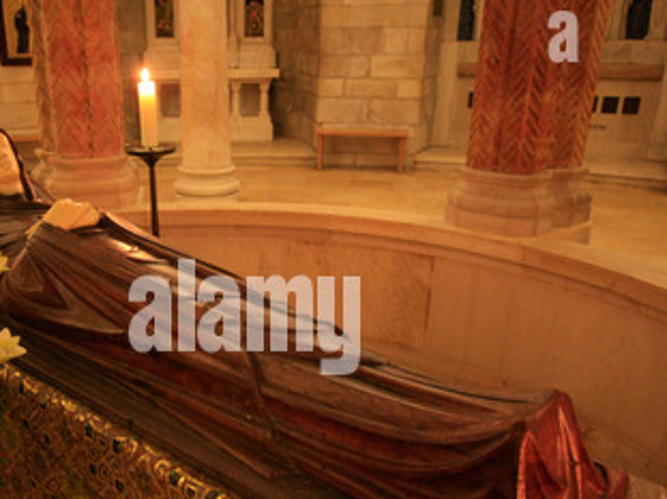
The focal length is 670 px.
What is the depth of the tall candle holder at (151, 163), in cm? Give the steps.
Endpoints: (169, 144), (153, 235)
Actual span: about 34.9 cm
Span in the image = sqrt((169 - 153)^2 + (235 - 144)^2) = 92 px
Depth = focal length * actual span / span in the image = 670 * 34.9 / 92 = 254.2 cm
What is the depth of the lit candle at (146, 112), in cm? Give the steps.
Endpoints: (145, 67), (150, 147)
Actual span: about 30.7 cm
Span in the image = sqrt((150 - 145)^2 + (147 - 67)^2) = 80 px
Depth = focal length * actual span / span in the image = 670 * 30.7 / 80 = 257.1 cm
